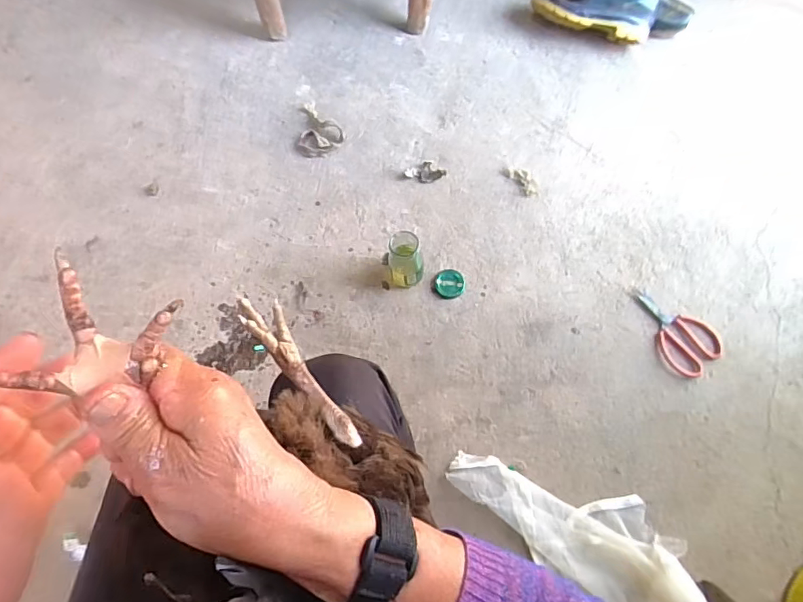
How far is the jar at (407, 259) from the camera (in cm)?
88.6
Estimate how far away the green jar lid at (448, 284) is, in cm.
94.7
